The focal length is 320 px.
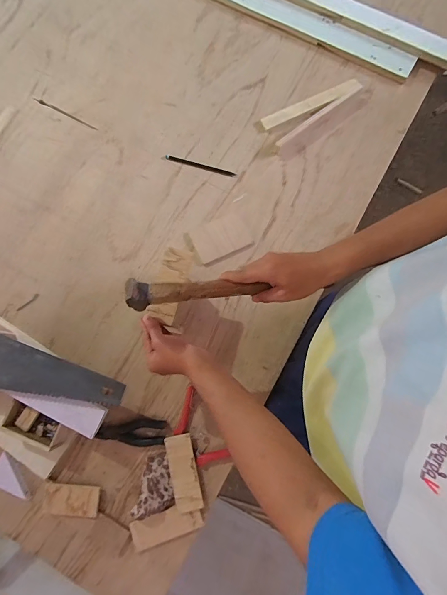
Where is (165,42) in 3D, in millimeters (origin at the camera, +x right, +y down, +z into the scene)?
(-146, -642, 810)

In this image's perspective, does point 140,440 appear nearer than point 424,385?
No

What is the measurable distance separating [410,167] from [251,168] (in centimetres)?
120.3

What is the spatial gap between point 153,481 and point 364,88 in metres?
0.97

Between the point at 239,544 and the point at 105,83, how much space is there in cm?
142.7

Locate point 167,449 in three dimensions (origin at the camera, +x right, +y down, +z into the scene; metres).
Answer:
(-0.105, 0.286, 0.607)

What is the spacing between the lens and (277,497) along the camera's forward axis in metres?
0.34

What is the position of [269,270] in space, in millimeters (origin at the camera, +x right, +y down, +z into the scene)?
(63, -38, 444)

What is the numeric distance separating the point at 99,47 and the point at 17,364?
0.78 meters

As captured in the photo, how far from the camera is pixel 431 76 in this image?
2.491 ft

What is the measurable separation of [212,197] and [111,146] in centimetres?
27.2

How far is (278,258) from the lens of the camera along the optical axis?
44.8 centimetres

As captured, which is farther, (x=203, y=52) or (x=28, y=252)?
(x=203, y=52)

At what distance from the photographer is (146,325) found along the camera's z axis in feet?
1.73

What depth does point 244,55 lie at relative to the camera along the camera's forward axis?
2.642ft

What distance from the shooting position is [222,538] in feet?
3.52

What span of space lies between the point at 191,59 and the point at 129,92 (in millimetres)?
177

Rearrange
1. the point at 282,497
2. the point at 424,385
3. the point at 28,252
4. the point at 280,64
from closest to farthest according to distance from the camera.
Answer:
the point at 424,385
the point at 282,497
the point at 28,252
the point at 280,64

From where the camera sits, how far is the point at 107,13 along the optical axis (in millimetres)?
823

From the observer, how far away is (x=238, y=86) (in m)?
0.78

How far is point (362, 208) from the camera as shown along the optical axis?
0.72 meters

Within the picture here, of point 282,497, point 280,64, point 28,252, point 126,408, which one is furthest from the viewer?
point 280,64

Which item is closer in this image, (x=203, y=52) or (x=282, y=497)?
(x=282, y=497)
